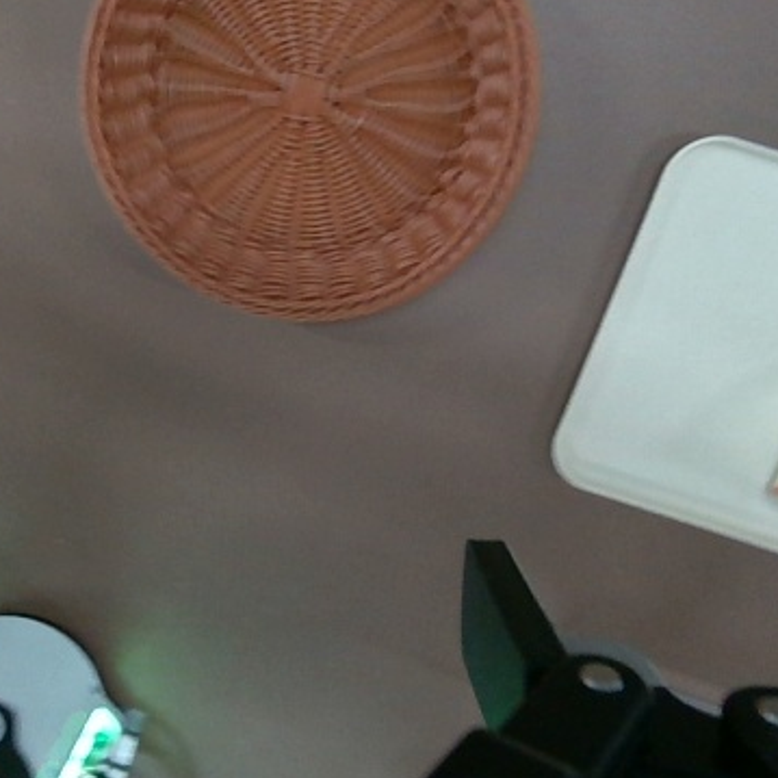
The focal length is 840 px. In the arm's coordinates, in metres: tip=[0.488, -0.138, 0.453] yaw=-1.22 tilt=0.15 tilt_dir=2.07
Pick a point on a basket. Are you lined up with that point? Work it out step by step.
Basket: at (310, 74)
Going straight down, the gripper lands at: (354, 240)
Offset right in the picture ≈ -0.030 m
Offset up in the picture ≈ 0.113 m
Picture right, in the arm's axes = (cos(yaw), sin(yaw)) = (cos(-1.22), sin(-1.22)) = (0.344, -0.939)
Picture up, in the arm's axes = (-sin(yaw), cos(yaw)) = (0.939, 0.344)
Move = offset right × picture right + offset up × picture up = -0.030 × (0.344, -0.939) + 0.113 × (0.939, 0.344) = (0.096, 0.067) m
Goal = tip + move = (0.488, -0.138) + (0.096, 0.067) = (0.584, -0.071) m
Length of the move = √(0.096² + 0.067²) = 0.117 m
Lined up (within 0.02 m)? 0.117 ≥ 0.02, so no
